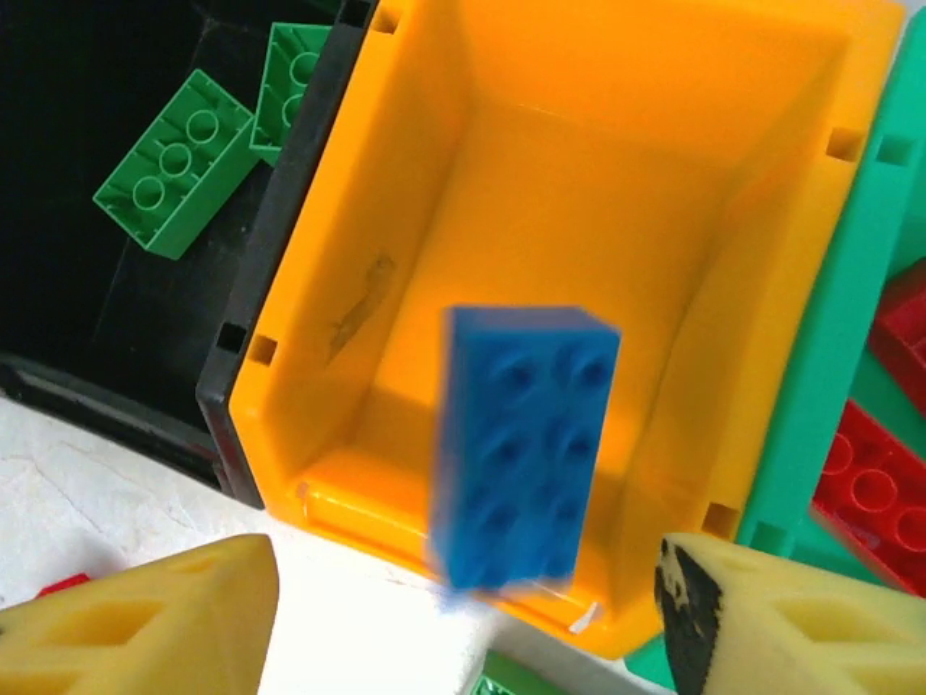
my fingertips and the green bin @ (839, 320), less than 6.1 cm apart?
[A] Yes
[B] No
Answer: B
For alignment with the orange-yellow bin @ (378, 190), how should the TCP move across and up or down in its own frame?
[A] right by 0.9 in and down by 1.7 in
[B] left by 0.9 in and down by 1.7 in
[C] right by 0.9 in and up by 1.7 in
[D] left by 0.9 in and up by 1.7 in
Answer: D
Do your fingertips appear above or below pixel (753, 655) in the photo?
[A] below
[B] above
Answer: B
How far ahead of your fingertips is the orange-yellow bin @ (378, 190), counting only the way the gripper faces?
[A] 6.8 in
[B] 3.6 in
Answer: B
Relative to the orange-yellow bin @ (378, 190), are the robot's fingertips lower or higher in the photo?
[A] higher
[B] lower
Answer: B
